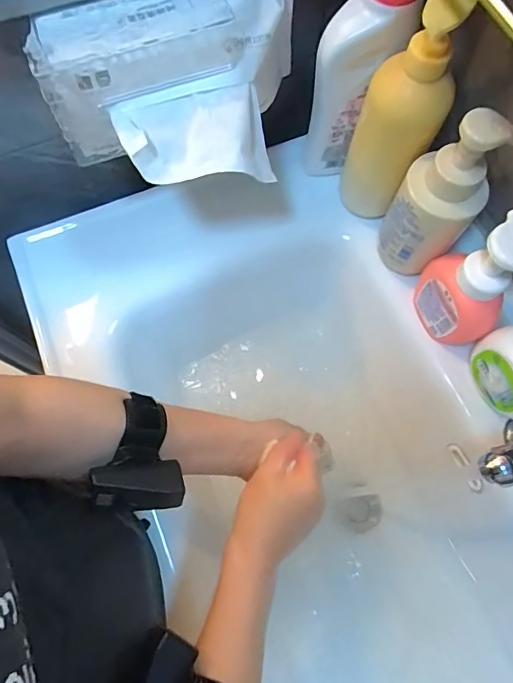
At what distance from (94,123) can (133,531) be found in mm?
367

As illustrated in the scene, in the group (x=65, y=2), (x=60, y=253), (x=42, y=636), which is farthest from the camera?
(x=60, y=253)

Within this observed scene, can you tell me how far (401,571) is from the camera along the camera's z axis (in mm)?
566

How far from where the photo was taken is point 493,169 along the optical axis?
45.2 cm

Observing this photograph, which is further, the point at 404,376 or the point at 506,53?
the point at 404,376

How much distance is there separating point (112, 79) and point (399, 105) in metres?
0.25

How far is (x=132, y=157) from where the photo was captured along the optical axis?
38.4 centimetres

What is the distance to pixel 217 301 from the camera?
1.972 ft

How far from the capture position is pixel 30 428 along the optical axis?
12.37 inches

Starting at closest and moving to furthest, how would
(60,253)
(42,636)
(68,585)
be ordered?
(42,636)
(68,585)
(60,253)

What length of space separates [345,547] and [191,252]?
42.3cm

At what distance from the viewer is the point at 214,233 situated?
1.883 feet

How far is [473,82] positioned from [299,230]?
9.24 inches

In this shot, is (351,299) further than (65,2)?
Yes

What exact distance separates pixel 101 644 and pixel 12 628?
142mm

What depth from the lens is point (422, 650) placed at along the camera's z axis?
532 millimetres

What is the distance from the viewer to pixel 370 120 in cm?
43.4

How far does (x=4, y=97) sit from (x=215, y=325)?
33.9cm

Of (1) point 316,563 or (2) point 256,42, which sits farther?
(1) point 316,563

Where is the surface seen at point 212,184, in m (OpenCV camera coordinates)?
(-0.055, -0.199, 0.568)

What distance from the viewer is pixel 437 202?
0.41m

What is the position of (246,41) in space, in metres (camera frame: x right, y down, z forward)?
(-0.009, -0.269, 0.400)

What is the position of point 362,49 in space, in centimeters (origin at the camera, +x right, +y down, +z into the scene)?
(9.6, -26.6, 40.5)
